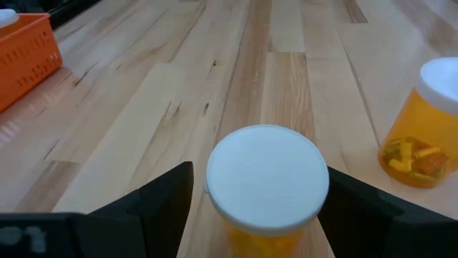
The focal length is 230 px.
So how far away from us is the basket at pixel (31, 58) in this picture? 24.8 cm.
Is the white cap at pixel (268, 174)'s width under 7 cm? Yep.
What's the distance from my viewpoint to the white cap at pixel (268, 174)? 8.1 cm.
